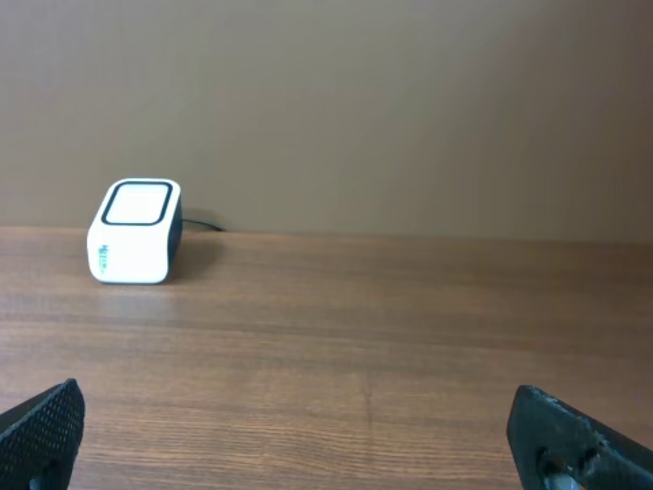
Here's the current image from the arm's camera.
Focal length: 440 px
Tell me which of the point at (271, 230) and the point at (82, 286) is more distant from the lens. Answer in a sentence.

The point at (271, 230) is the farther one.

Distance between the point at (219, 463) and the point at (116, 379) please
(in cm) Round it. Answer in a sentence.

I'd say 13cm.

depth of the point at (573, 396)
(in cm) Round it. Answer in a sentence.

The point at (573, 396) sits about 37cm away.

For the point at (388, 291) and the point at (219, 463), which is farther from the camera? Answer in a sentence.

The point at (388, 291), it's more distant.

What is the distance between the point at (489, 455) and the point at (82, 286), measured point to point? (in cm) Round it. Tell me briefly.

43cm or so.

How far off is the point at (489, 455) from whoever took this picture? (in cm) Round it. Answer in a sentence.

The point at (489, 455) sits about 31cm away.

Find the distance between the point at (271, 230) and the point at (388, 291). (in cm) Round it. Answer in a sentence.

It comes to 22cm.

